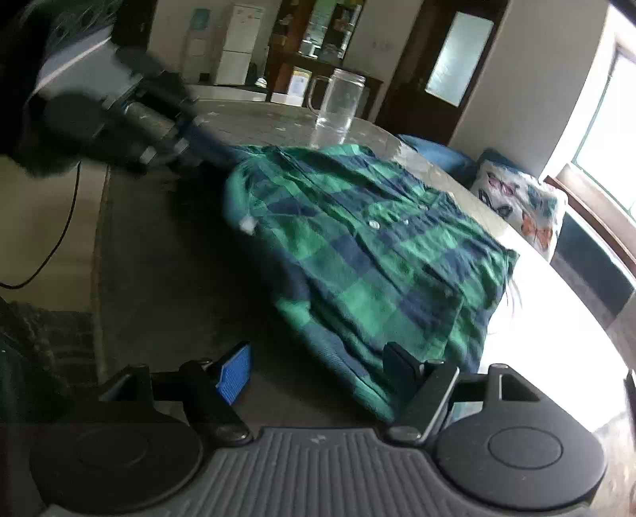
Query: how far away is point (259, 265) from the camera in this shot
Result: 0.7 feet
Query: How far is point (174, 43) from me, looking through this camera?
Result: 10.6 feet
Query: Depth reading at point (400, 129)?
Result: 8.5 feet
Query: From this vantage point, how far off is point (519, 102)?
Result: 4.7 feet
